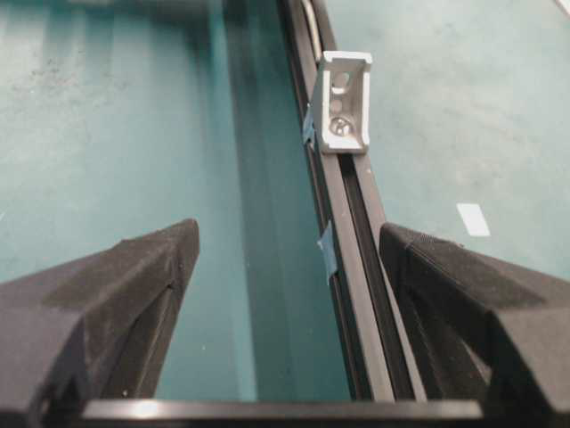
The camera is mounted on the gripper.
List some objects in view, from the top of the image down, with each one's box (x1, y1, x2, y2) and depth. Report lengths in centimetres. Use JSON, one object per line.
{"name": "silver metal corner bracket", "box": [307, 51, 372, 153], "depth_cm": 22.9}
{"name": "blue tape piece", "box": [303, 105, 315, 144], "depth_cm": 23.6}
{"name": "white paper piece", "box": [457, 203, 491, 237], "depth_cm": 25.9}
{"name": "blue tape piece", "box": [317, 221, 338, 279], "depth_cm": 20.8}

